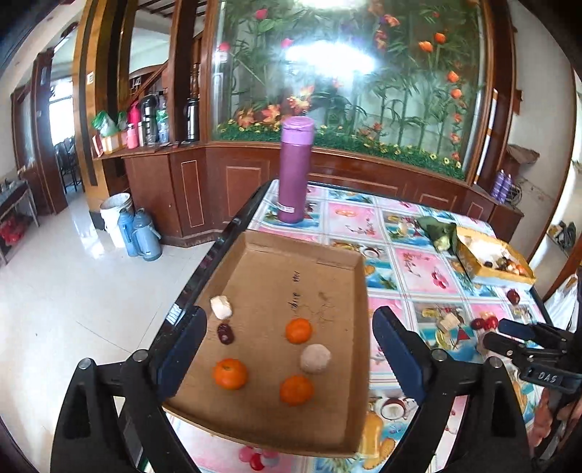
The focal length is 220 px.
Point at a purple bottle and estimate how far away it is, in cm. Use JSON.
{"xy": [298, 133], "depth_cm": 37.7}
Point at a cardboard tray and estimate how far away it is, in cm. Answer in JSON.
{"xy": [273, 279], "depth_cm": 34.2}
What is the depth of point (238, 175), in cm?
133.9
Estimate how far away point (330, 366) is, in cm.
23.4
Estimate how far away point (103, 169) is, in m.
1.282
